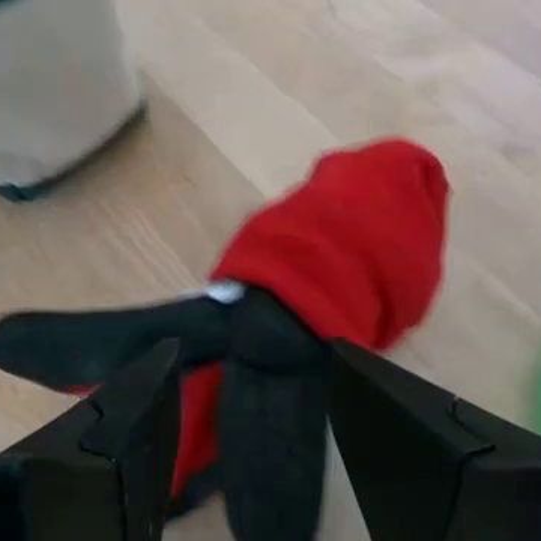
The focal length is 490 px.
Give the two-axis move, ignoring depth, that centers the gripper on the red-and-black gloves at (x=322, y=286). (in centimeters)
The offset is 2.3cm right and 0.5cm up.
